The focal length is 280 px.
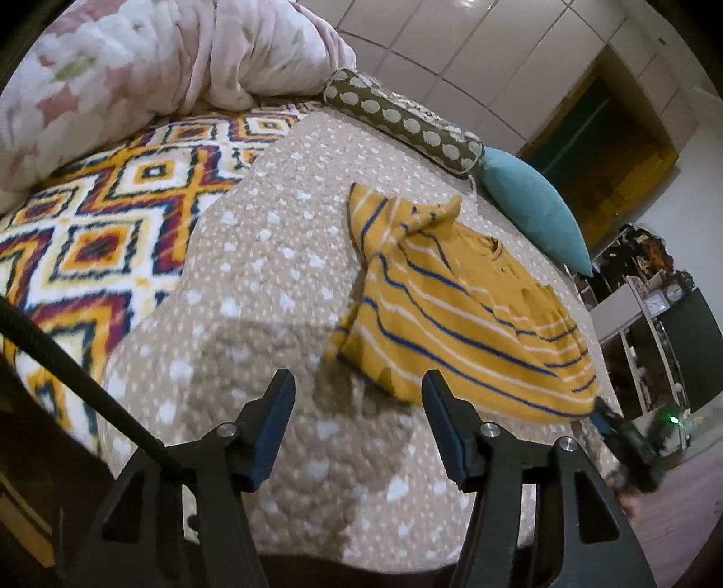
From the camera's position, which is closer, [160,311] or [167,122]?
[160,311]

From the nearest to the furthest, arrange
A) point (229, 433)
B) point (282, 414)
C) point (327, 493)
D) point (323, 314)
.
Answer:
point (229, 433) < point (282, 414) < point (327, 493) < point (323, 314)

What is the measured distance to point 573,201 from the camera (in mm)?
2324

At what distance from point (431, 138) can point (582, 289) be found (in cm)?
234.3

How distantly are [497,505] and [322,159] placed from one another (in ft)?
1.367

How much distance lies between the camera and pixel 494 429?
72 mm

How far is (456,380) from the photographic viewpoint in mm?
203

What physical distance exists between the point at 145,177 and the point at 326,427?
0.301 m

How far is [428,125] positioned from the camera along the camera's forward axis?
0.521m

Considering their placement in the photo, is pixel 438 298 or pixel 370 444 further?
pixel 438 298

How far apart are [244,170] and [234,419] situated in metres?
0.267

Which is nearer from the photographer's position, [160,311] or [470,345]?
[160,311]

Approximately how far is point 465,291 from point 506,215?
0.508 meters

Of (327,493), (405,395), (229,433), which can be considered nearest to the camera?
(229,433)

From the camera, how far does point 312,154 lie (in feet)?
1.183

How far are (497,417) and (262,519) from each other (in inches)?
8.84

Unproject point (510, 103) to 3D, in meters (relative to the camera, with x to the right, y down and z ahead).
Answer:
(1.143, -1.508, 1.470)

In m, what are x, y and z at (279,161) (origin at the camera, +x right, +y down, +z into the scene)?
(-0.102, -0.179, 0.310)

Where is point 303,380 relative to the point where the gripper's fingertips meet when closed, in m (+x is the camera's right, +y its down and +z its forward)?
(-0.036, 0.015, 0.043)

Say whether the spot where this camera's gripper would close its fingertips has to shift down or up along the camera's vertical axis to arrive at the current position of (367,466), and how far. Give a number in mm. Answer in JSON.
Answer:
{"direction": "down", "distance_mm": 70}

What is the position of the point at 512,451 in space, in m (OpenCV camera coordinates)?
(0.044, 0.042, 0.062)

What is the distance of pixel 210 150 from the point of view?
26.9 centimetres

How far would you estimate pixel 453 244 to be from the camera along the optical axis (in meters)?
0.316

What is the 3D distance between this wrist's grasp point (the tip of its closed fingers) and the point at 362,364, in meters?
0.048

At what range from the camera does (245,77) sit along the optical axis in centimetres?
31.1

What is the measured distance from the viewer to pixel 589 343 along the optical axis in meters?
0.474

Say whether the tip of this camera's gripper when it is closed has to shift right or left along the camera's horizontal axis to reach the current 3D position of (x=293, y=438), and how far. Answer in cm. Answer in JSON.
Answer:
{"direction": "left", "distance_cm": 3.8}
